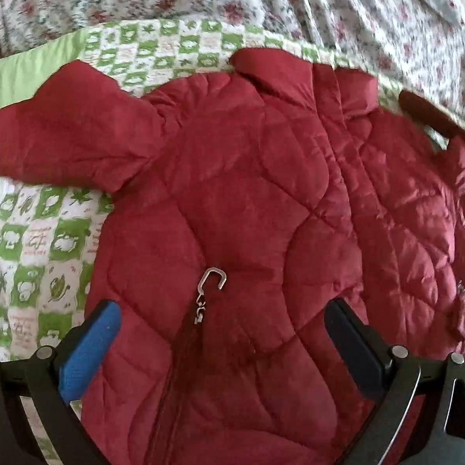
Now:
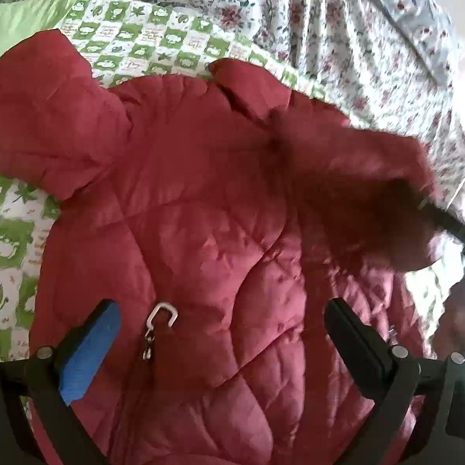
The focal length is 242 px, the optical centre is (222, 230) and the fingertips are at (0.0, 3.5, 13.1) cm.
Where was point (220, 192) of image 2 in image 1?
[256, 162]
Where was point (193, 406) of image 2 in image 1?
[246, 373]
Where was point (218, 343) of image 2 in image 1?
[271, 303]
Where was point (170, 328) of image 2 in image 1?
[220, 291]
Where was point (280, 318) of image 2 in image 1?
[335, 276]
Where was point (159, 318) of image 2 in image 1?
[208, 282]
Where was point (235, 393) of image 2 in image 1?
[292, 358]
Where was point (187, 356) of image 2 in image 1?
[237, 318]
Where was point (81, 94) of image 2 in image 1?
[113, 105]
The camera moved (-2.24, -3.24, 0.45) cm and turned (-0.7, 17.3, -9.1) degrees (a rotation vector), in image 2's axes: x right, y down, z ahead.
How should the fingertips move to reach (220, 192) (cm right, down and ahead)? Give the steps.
In image 1: (256, 162)
Lens distortion: small
Without the rotation = (256, 162) rotated by (0.7, -17.3, 9.1) degrees = (193, 159)
Disparity in y = 159 − 192 = -33 px
Pixels from centre = 159 − 230 = -71 px
Depth = (focal length × move down − pixels from centre × move ahead) ÷ disparity = (242 × (-3.24) − (-71) × 0.45) ÷ (-33) = (-784.08 − (-31.95)) ÷ (-33) = -752.13 ÷ (-33) = 22.8 cm
Right of the camera = (x − centre x) × depth ÷ focal length = (220 − 222) × 22.8 ÷ 242 = -0.2 cm
Down from the camera = (y − centre y) × depth ÷ focal length = (192 − 230) × 22.8 ÷ 242 = -3.6 cm
From the fingertips = (right, down, depth) − fingertips = (-0.2, -3.6, 22.8) − (0.0, 3.5, 13.1) = (-0.2, -7.1, 9.7) cm
Between the fingers? no
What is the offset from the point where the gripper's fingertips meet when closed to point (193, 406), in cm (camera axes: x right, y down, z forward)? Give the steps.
In image 1: (246, 373)
Lens distortion: too large to triangulate
Depth by eye ≈ 14.1 cm
Right of the camera ≈ -2.1 cm
Down from the camera ≈ 12.9 cm
From the fingertips = (right, down, depth) − fingertips = (-2.1, 12.9, 14.1) − (0.0, 3.5, 13.1) = (-2.1, 9.4, 1.0) cm
Between the fingers? no
